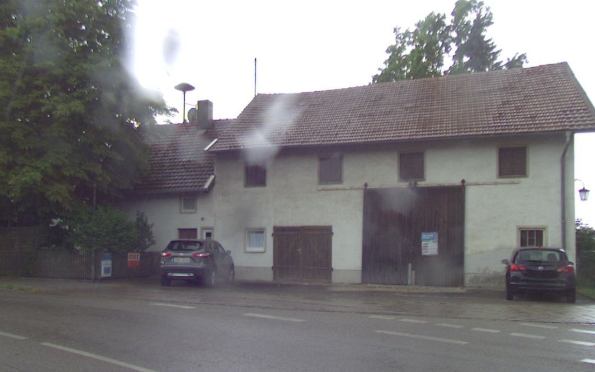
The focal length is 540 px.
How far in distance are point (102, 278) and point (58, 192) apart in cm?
338

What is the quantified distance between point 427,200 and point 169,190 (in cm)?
1041

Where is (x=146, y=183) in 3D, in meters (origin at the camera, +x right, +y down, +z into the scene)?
(-6.66, -0.09, 23.41)

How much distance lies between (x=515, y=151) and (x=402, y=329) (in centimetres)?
1253

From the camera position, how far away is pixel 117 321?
987 cm

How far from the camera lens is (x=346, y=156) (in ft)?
69.2

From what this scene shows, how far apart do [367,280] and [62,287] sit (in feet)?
35.7

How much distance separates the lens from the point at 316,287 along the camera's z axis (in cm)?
1949

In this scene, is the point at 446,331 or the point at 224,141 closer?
the point at 446,331

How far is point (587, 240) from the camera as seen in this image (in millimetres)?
20444

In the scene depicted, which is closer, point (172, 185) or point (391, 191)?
point (391, 191)

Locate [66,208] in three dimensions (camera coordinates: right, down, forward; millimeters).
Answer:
(-7727, 709, 17455)

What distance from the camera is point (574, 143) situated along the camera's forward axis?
19.1 meters

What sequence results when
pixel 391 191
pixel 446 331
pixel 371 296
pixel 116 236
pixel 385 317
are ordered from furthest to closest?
pixel 391 191, pixel 116 236, pixel 371 296, pixel 385 317, pixel 446 331

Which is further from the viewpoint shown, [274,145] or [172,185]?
[172,185]

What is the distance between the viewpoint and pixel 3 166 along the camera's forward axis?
17.7m

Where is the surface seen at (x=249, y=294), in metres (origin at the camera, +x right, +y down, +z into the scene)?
(-1.42, 3.08, 15.42)

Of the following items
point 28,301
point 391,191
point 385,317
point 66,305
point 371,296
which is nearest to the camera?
point 385,317

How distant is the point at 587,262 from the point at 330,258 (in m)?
9.36

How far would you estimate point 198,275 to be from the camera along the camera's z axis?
16.6 m

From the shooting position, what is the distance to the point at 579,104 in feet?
65.7

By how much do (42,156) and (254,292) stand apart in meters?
10.0

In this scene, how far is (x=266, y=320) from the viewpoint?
986 centimetres
